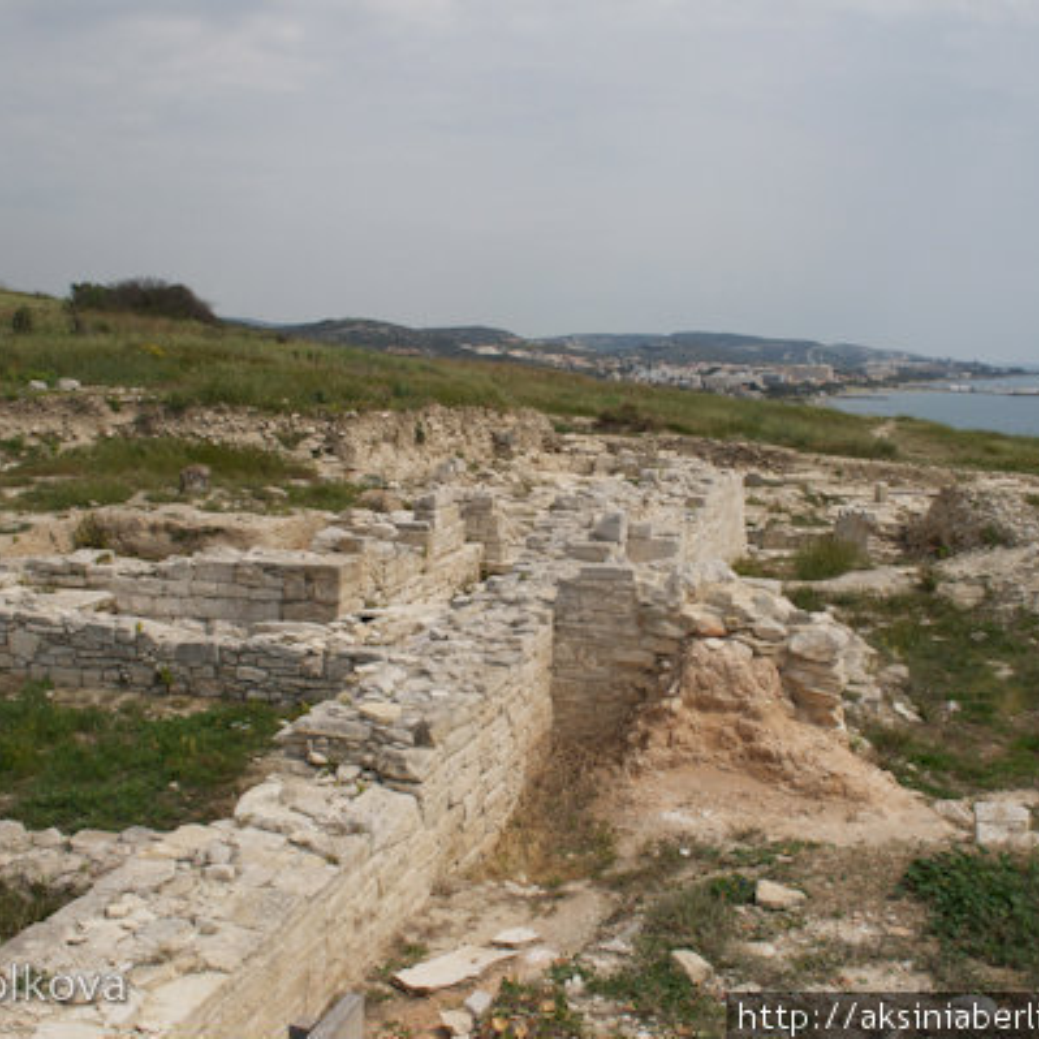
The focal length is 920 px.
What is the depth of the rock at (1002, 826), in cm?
585.2
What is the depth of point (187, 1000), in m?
3.436
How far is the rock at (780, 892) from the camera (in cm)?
474.8
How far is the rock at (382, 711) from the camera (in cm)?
557.4
